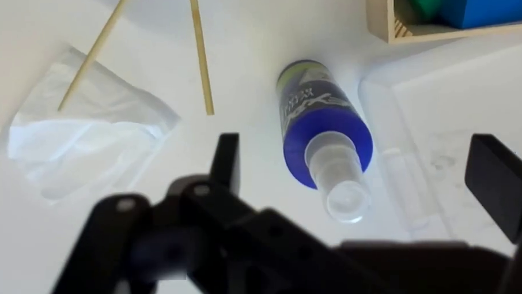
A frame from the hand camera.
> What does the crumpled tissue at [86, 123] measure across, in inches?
4.4 in
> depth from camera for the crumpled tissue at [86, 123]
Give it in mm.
About 348 mm from the camera.
